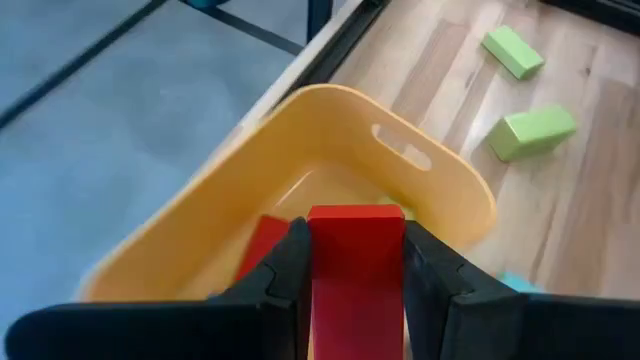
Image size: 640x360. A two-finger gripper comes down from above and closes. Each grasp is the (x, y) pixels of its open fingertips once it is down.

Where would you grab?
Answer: [[484, 129], [567, 144]]

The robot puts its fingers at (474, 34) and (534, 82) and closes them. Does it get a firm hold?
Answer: No

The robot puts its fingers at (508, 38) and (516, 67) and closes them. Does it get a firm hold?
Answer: No

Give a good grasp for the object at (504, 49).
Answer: [[484, 29], [542, 77]]

